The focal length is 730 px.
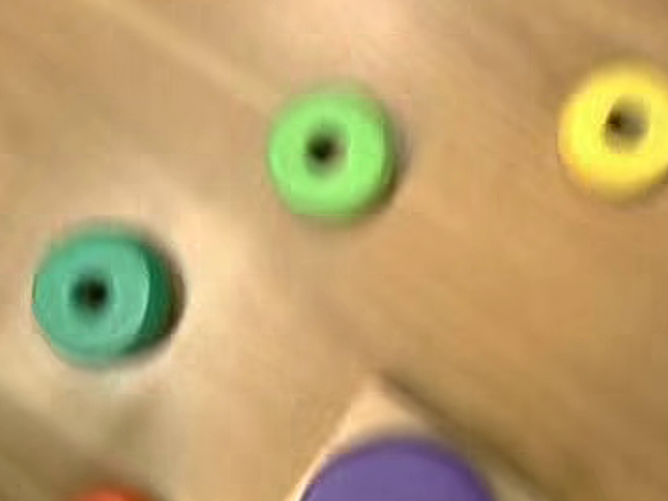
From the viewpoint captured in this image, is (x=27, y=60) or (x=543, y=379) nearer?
(x=543, y=379)

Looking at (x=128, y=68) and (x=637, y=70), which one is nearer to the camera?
(x=637, y=70)

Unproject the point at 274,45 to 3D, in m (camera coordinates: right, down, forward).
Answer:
(-0.026, -0.090, 0.319)

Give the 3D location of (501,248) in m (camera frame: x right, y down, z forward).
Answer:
(0.069, -0.001, 0.300)

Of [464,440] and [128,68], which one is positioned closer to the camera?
[464,440]

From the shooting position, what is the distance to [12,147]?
32.9cm

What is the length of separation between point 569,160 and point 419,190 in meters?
0.061

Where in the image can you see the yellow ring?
(625, 132)

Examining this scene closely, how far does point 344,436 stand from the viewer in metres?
0.281

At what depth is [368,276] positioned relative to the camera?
1.002 feet

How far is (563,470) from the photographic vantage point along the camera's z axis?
0.950ft

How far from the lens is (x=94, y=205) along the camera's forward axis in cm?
32.2

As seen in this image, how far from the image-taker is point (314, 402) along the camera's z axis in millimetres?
303

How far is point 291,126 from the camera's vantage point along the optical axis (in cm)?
29.5

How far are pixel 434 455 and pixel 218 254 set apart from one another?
12.4 centimetres

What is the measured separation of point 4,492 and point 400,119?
0.235 meters

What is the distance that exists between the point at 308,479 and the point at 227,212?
115mm

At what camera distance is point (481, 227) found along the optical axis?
11.88 inches
